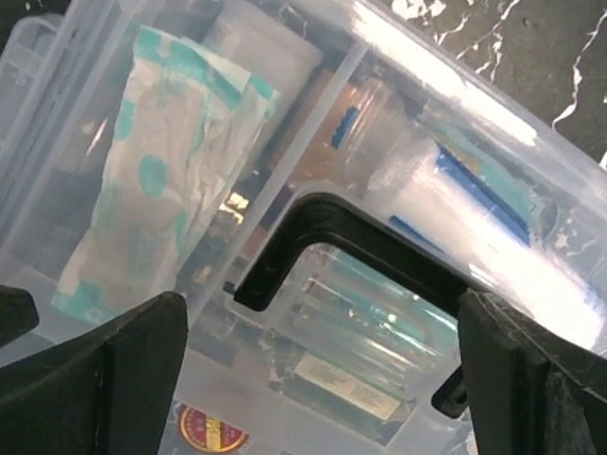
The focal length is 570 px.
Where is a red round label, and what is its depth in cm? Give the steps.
Position in the image: (204, 432)
Edges: (179, 421), (238, 448)
Apparent span = √((238 − 179)² + (448 − 421)²) = 65 px
Real span ≈ 2.1 cm
Depth = focal length × real span / apparent span = 570 × 2.1 / 65 = 18.4 cm
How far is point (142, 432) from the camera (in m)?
0.114
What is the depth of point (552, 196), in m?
0.159
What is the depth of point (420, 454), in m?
0.185
